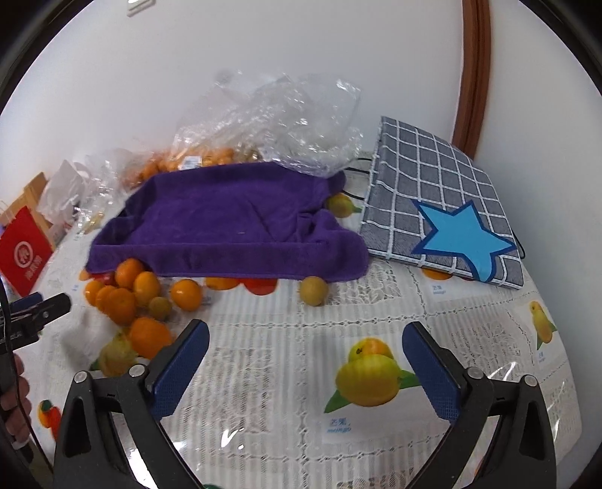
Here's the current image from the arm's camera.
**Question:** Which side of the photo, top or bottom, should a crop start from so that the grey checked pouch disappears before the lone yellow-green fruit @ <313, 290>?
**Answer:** top

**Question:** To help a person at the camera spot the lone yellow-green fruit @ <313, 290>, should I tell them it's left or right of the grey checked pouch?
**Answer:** left

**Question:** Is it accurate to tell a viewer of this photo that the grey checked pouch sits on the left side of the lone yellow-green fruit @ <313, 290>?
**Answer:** no

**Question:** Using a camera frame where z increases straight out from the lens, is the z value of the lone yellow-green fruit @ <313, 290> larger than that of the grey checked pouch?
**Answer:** no

